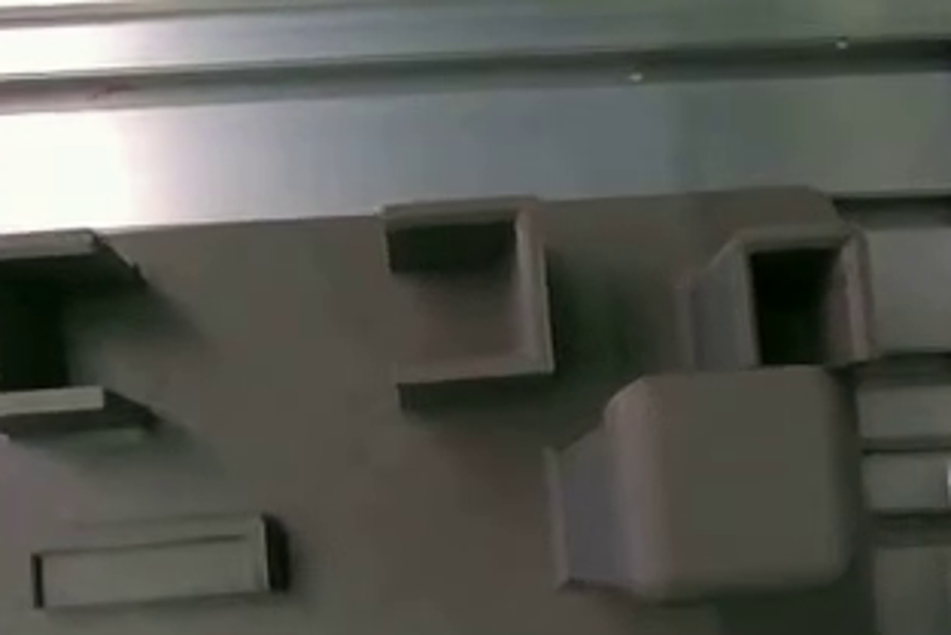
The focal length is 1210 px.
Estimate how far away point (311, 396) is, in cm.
28.7
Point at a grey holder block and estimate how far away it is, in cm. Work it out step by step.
Position in the image: (709, 487)
Edges: (695, 376), (713, 594)
Size in pixels = √((713 − 695)² + (594 − 376)²) = 219 px
Real size ≈ 2.7 cm
Depth = focal length × real size / size in pixels = 1210 × 2.7 / 219 = 14.9 cm
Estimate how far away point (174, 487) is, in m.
0.28
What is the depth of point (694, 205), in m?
0.29
